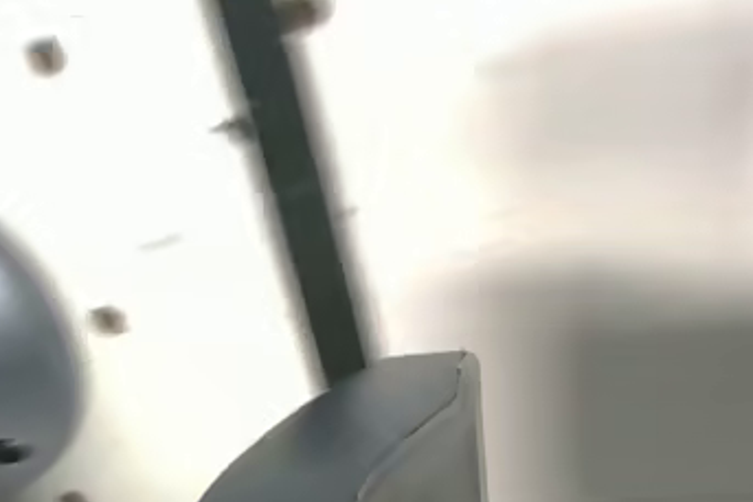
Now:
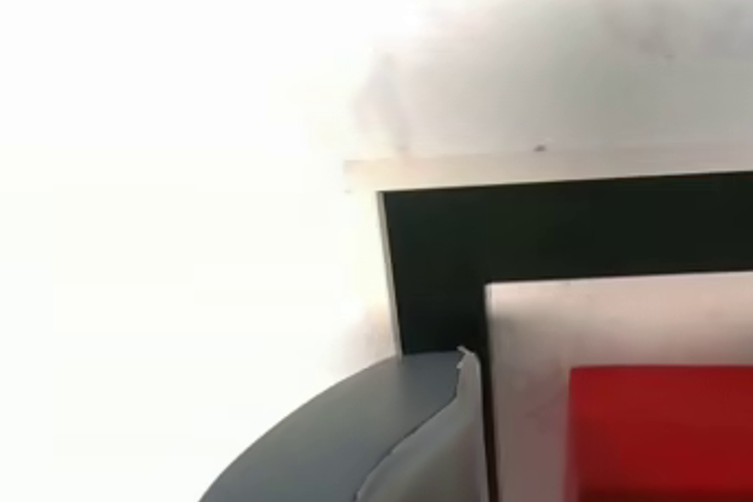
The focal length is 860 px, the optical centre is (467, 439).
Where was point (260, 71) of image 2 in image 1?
out of view
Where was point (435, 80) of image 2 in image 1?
out of view
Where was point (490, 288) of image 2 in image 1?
out of view
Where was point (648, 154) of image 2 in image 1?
out of view
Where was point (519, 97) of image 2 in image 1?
out of view
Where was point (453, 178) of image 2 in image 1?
out of view
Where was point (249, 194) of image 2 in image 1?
out of view
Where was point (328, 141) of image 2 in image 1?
out of view
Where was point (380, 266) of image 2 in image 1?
out of view
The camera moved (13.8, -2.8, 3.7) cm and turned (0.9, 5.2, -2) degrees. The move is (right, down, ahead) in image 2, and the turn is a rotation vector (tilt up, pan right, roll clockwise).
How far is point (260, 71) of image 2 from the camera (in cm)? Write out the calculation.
In image 1: out of view, so can't triangulate
Depth ~ 14.1 cm
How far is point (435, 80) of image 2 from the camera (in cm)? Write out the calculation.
In image 1: out of view, so can't triangulate
Depth ~ 14.0 cm
